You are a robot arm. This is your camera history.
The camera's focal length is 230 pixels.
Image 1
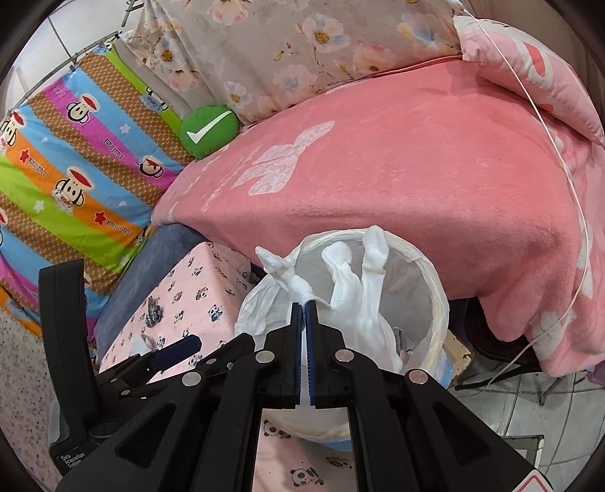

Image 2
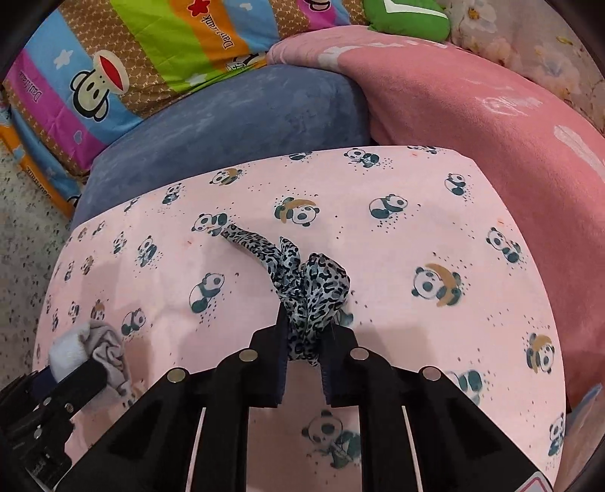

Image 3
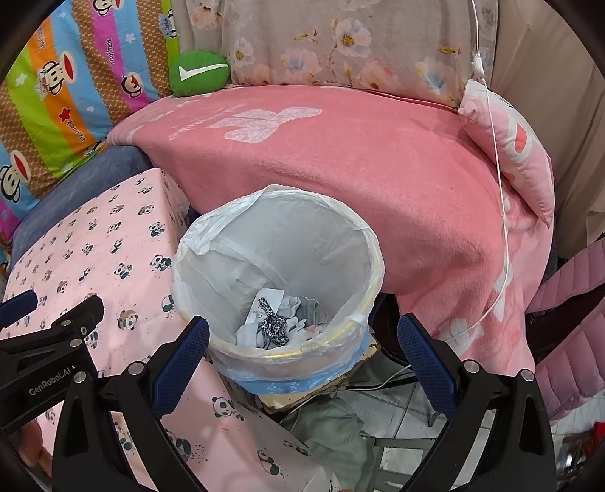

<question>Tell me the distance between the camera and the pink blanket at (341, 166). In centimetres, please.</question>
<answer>About 34.8 cm</answer>
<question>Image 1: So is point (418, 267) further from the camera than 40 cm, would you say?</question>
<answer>Nope</answer>
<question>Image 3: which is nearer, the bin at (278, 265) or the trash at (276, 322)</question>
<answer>The trash</answer>
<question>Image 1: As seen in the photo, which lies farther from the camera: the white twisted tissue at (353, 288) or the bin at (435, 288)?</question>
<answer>The bin</answer>
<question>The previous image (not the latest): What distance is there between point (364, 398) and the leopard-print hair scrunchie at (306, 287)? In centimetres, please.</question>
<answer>About 6.4 cm</answer>
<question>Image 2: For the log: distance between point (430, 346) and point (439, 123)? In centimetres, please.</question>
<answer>About 30.5 cm</answer>
